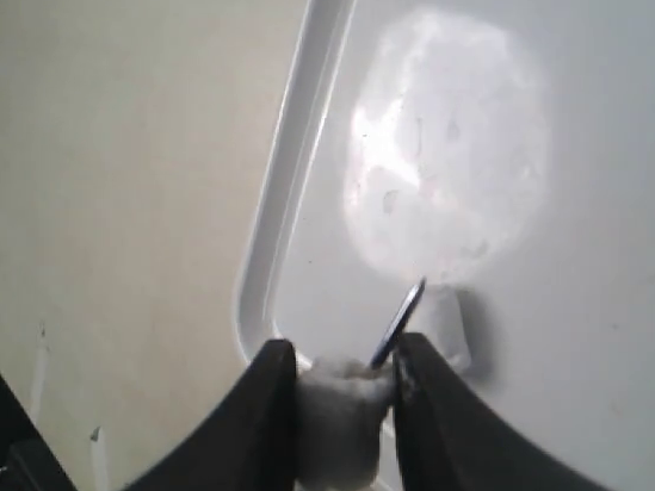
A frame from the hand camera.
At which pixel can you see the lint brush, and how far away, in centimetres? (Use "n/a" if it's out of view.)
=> n/a
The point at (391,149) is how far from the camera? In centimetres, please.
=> 21.6 cm, roughly.
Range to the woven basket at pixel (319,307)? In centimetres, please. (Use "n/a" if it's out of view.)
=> n/a
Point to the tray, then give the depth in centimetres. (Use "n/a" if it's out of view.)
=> (580,319), 16.7 cm
